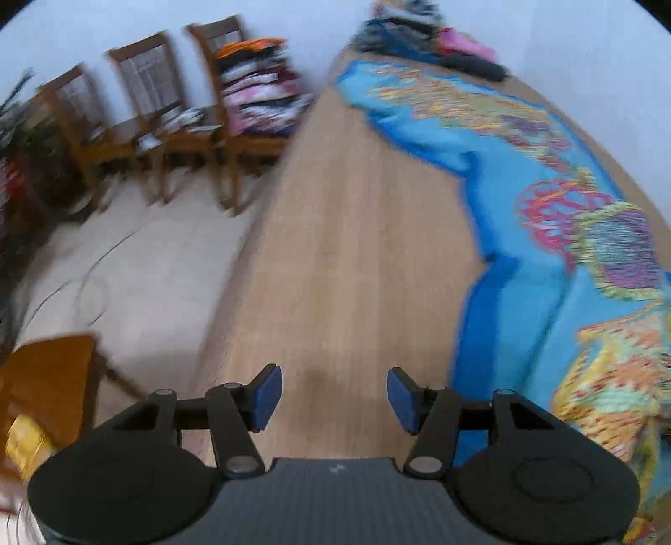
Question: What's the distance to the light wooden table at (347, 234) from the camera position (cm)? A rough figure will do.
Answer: 28 cm from the camera.

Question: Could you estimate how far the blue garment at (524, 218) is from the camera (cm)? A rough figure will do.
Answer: Close to 30 cm.

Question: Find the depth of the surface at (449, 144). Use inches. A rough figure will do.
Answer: The camera is 15 in from the surface at (449, 144).

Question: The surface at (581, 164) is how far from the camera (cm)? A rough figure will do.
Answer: 46 cm.

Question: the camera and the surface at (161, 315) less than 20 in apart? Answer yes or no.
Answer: No.

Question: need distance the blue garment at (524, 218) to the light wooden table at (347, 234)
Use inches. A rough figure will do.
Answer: Best guess: 8 in.

